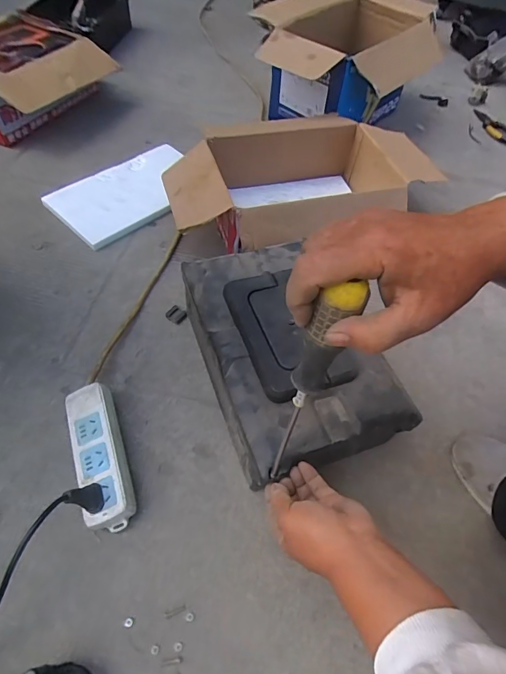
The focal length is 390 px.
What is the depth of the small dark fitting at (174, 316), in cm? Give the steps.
Endpoints: (170, 321), (183, 309)
Real span ≈ 3.0 cm
Apparent span = √((183 − 170)² + (321 − 309)²) = 18 px
Distance = focal length × real span ÷ apparent span = 390 × 3.0 ÷ 18 = 65.0 cm
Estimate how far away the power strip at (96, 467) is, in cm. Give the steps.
Endpoints: (88, 385), (113, 533)
Real span ≈ 18.7 cm
Apparent span = √((113 − 88)² + (533 − 385)²) = 150 px
Distance = focal length × real span ÷ apparent span = 390 × 18.7 ÷ 150 = 48.6 cm
